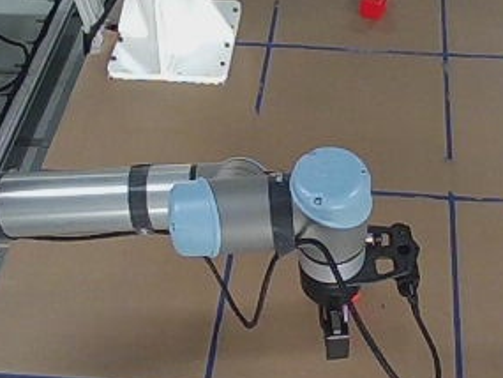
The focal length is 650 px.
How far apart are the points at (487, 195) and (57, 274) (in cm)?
79.9
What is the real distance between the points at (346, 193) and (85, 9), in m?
1.052
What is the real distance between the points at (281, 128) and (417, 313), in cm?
48.5
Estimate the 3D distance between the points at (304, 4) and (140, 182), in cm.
96.8
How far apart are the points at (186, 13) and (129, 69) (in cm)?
17.8
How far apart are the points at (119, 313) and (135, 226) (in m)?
0.412
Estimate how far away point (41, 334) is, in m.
1.083
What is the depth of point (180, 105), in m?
1.379
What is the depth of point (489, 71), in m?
1.444
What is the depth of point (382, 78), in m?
1.425
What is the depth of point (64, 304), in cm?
111.0
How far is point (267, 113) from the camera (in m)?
1.361
